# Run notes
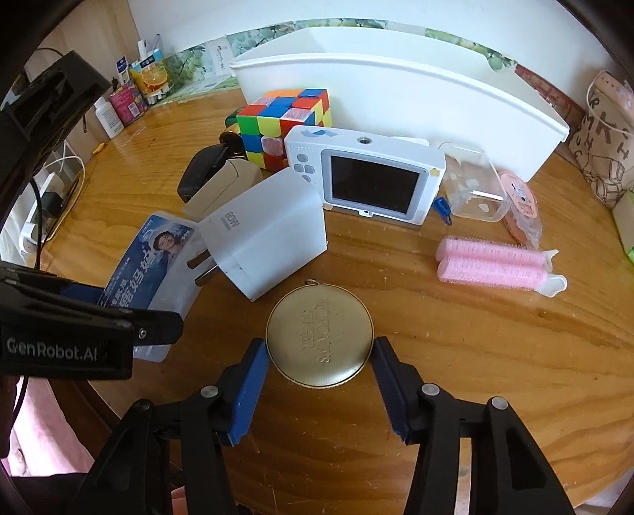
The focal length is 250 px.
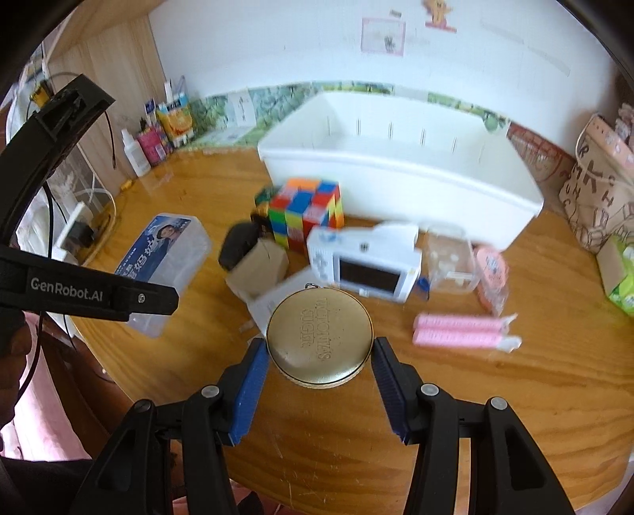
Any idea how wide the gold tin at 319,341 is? Approximately 50 millimeters.
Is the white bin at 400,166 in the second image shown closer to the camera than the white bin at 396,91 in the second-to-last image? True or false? False.
